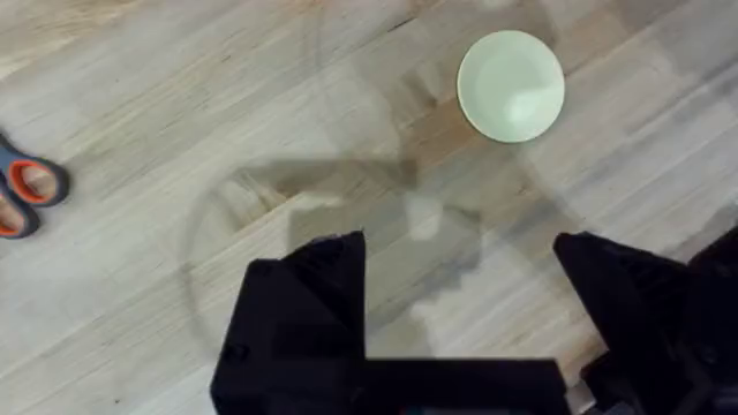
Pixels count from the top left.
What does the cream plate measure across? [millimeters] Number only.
115
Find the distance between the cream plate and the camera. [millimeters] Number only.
433
